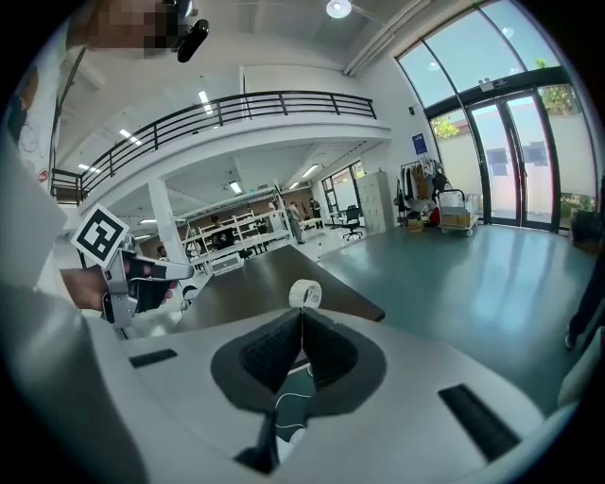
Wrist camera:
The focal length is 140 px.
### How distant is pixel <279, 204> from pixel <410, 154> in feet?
11.0 feet

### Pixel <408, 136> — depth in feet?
8.2 feet

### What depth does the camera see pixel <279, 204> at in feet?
8.5 feet

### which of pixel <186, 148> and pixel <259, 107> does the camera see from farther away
pixel <259, 107>

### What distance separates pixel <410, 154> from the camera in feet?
8.7 feet

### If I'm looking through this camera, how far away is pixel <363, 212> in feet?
14.7 feet

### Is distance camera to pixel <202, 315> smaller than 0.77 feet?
no

